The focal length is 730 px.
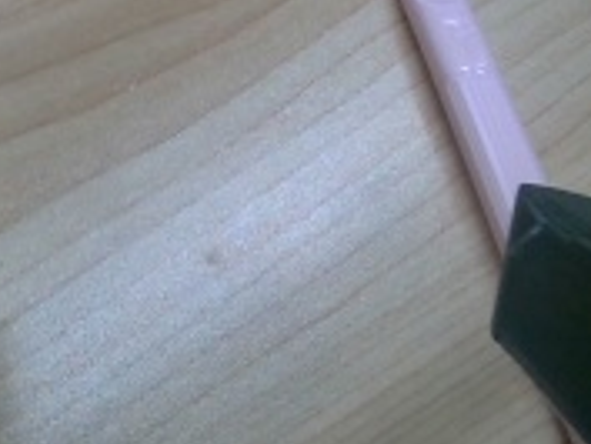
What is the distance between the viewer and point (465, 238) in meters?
0.144

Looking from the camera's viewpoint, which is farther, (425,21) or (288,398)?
(425,21)

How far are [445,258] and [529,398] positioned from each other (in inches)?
1.11

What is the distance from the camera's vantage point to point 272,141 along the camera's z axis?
5.70 inches

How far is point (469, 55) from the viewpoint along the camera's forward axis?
15.7 centimetres

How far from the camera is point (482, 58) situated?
0.158 meters

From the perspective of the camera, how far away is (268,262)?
0.440 feet

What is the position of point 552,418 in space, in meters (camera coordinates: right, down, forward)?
(0.043, 0.034, 0.133)

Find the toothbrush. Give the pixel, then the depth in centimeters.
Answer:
(462,85), 15.6 centimeters

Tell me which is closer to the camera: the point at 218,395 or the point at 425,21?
the point at 218,395

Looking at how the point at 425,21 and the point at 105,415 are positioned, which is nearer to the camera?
the point at 105,415

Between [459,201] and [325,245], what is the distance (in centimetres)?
2.9

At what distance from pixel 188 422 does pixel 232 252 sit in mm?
32

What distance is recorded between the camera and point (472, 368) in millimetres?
134

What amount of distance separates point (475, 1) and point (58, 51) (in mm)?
93

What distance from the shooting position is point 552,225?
0.304ft

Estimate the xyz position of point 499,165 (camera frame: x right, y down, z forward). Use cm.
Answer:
(3.9, -1.1, 15.1)

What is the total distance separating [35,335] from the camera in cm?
11.9
